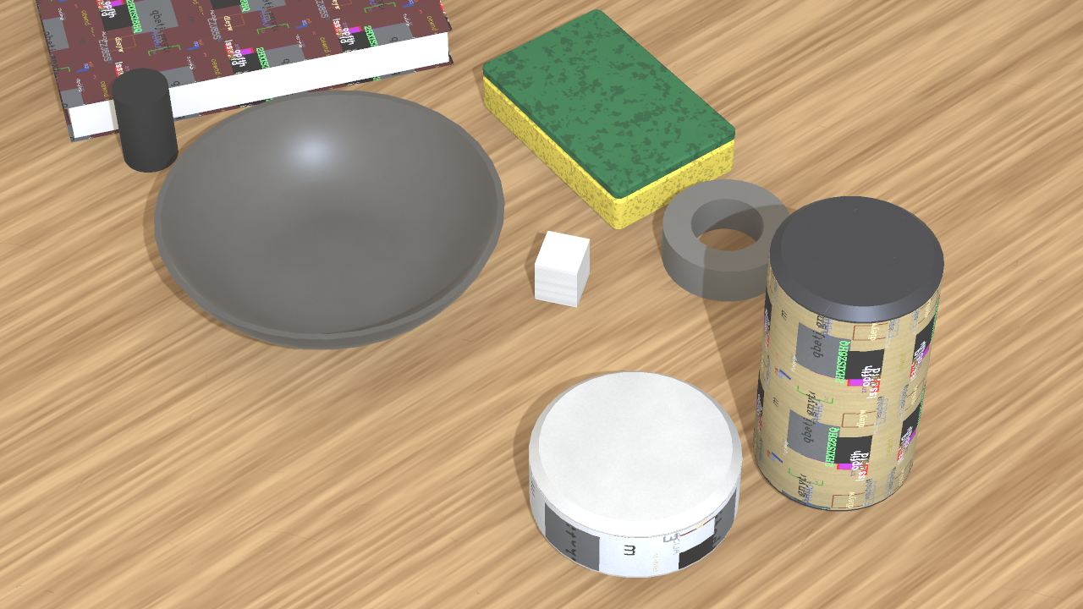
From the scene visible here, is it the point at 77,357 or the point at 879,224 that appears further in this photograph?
the point at 77,357

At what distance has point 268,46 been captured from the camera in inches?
46.95

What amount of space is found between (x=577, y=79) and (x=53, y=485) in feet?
1.01

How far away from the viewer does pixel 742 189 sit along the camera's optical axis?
1.13m

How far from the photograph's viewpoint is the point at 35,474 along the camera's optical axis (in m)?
1.05

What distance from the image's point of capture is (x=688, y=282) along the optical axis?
43.75 inches

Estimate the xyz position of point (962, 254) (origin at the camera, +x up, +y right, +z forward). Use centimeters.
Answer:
(2.2, 18.7, 113.0)

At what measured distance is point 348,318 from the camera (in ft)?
3.61

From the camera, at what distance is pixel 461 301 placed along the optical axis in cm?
111.2

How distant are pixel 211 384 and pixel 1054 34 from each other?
1.463 feet

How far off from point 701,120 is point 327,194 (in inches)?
6.79

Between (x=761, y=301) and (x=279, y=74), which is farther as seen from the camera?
(x=279, y=74)

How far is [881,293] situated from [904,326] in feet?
0.05

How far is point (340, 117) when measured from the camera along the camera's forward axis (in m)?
1.15

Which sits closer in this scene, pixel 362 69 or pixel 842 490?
pixel 842 490

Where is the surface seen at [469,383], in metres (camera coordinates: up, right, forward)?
(-0.034, -0.031, 1.080)

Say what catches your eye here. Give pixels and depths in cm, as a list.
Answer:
- bowl (329, 218): 114.1 cm
- sponge (607, 117): 115.2 cm

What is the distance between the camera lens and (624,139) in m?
1.14
